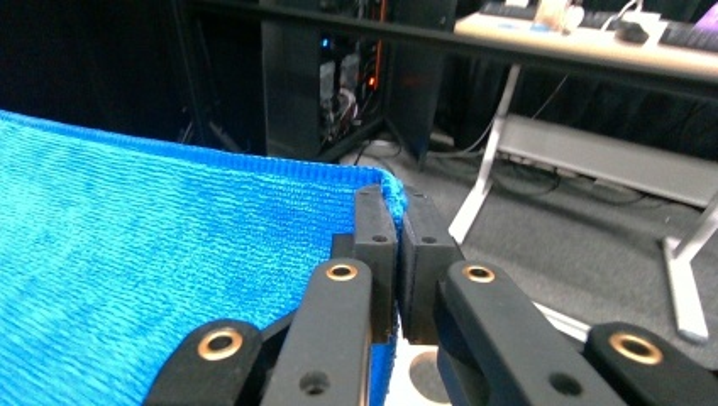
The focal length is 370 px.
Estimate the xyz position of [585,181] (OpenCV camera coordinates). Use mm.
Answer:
(1081, -99, 1745)

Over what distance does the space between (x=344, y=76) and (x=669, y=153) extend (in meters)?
1.308

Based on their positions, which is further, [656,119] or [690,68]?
[656,119]

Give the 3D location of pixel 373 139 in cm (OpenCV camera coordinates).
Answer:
(8.1, -34.3, 200.1)

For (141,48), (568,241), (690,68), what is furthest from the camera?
(568,241)

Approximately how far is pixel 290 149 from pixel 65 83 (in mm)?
796

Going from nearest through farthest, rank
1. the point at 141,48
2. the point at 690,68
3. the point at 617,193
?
the point at 690,68 → the point at 141,48 → the point at 617,193

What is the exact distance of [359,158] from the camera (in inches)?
72.81

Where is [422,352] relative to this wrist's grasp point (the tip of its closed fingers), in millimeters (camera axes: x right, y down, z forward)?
(48, 128, 216)

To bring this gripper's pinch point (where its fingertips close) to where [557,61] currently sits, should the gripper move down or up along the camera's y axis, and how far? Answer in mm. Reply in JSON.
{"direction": "up", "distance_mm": 295}

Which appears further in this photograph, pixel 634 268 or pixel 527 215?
pixel 527 215

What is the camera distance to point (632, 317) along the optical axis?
114.1 cm

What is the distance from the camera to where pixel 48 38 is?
97.8 centimetres

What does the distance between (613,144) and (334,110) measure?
1.109 metres

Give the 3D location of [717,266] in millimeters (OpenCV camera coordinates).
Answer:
(1321, 236, 1349)

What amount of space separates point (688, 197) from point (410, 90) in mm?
1070

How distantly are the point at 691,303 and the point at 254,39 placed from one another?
1.640m

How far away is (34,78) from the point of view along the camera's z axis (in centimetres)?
98.4

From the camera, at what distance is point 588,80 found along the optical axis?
4.987ft

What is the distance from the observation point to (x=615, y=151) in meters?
1.280

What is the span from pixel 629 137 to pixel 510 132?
0.572m

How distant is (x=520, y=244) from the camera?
1.385m

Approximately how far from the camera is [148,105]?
4.117 ft

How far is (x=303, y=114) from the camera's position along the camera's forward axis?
1.489 meters

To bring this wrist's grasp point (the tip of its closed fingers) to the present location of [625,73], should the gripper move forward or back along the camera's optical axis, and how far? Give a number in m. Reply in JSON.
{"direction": "forward", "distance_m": 0.592}

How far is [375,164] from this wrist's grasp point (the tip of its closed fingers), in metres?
1.698

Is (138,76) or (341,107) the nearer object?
(138,76)
